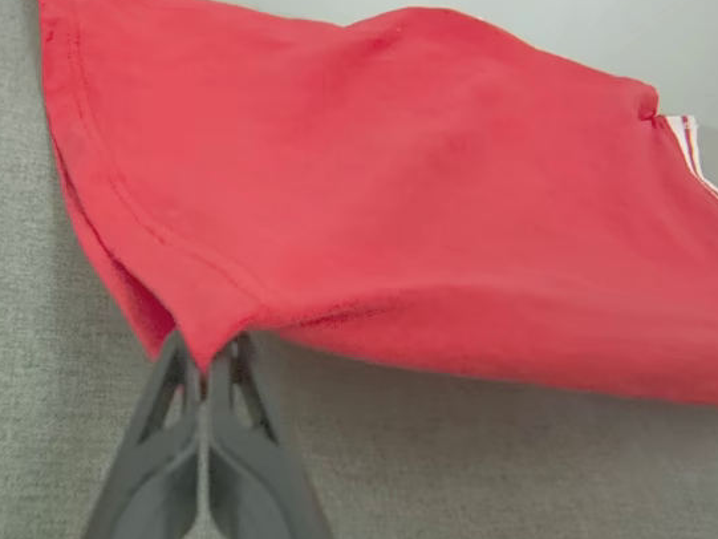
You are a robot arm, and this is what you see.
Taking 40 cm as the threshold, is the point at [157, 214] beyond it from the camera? No.
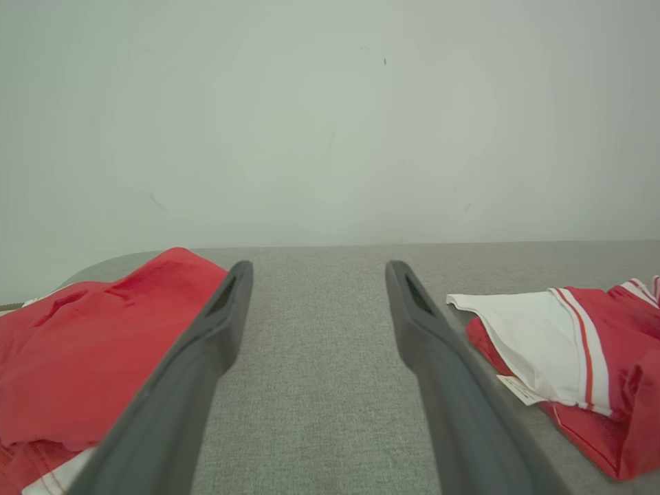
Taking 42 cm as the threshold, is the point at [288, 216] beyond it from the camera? Yes.
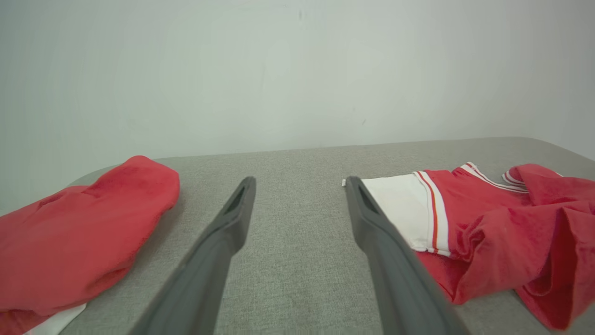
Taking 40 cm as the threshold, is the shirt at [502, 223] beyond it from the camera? No.
